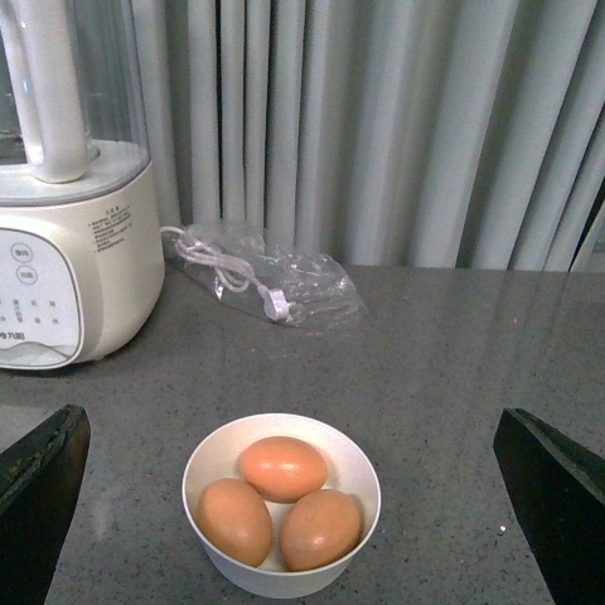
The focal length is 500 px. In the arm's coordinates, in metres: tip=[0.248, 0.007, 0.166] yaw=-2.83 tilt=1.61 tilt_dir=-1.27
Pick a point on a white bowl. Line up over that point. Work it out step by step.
White bowl: at (276, 582)
Spot straight below the gripper: below the picture
Error right in the picture ~ 0.005 m
Error up in the picture ~ 0.090 m
Picture right, in the arm's axes = (cos(yaw), sin(yaw)) = (cos(-2.83), sin(-2.83)) = (-0.952, -0.307)
Picture up, in the arm's axes = (-sin(yaw), cos(yaw)) = (0.307, -0.952)
Move = error right * picture right + error up * picture up = 0.005 * (-0.952, -0.307) + 0.090 * (0.307, -0.952) = (0.023, -0.087) m
Goal = tip + move = (0.248, 0.007) + (0.023, -0.087) = (0.271, -0.080) m
Distance to move = sqrt(0.023**2 + (-0.087)**2) = 0.090 m
Lined up before the move (within 0.02 m)? 0.090 >= 0.02, so no
